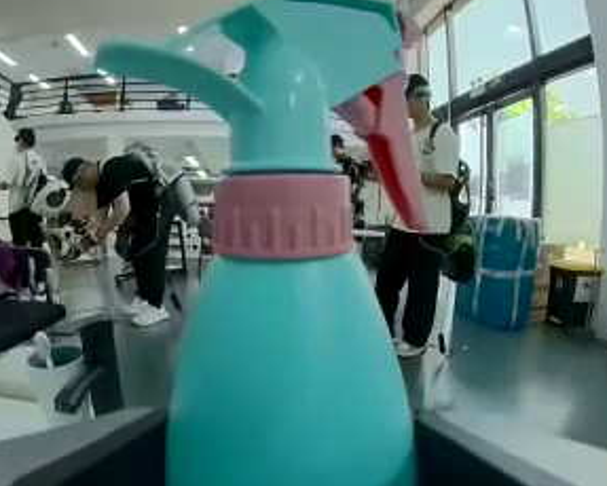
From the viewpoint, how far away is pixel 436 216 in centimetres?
160.9

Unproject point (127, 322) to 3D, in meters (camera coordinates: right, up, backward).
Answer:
(-1.266, -0.562, -2.076)

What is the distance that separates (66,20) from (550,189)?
867.8 cm

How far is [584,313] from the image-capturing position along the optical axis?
1.995m

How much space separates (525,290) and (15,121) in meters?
8.178

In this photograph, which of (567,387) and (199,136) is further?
(199,136)

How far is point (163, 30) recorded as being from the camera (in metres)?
5.454

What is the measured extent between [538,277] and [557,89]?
6.664 feet

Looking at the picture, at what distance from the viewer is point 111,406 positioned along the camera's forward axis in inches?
12.97

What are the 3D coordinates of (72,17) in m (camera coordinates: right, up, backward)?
(-4.654, 4.674, -4.911)

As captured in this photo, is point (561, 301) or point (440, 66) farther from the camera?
point (440, 66)

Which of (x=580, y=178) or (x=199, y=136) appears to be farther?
(x=199, y=136)

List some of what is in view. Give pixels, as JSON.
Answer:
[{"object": "spray bottle", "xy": [292, 427]}]

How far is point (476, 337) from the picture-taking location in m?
2.046

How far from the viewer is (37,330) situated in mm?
809

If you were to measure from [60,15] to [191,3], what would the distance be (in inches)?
111.56

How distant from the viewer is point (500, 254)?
216.3 centimetres

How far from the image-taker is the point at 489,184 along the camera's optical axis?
3.636 m
